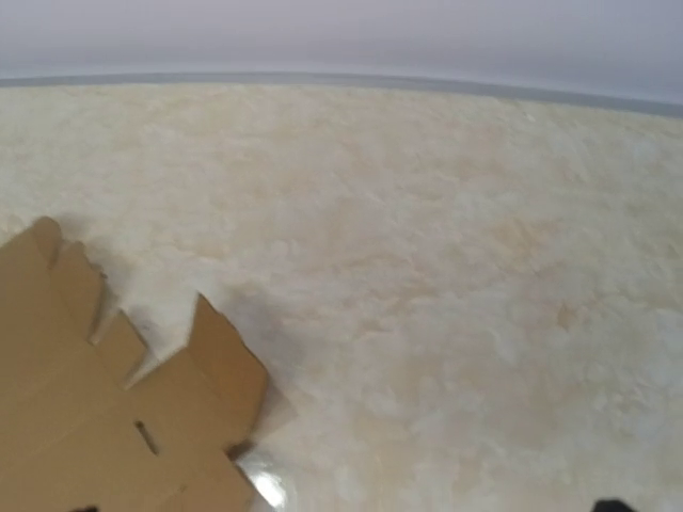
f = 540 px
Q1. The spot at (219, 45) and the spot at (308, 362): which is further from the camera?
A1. Given the spot at (219, 45) and the spot at (308, 362), the farther one from the lens is the spot at (219, 45).

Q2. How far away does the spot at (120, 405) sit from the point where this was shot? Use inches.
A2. The distance between the lens and the spot at (120, 405) is 14.0 inches.

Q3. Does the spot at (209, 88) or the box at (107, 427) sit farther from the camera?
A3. Of the spot at (209, 88) and the box at (107, 427), the one farther from the camera is the spot at (209, 88).

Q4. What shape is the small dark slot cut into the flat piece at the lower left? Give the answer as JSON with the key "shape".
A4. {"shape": "narrow rectangle"}

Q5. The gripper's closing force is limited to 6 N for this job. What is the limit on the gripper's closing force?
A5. 6 N

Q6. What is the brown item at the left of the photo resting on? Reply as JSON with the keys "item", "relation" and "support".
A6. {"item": "brown cardboard", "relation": "on", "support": "pale marbled surface"}

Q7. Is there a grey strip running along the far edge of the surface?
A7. Yes, a grey strip runs along the far edge.

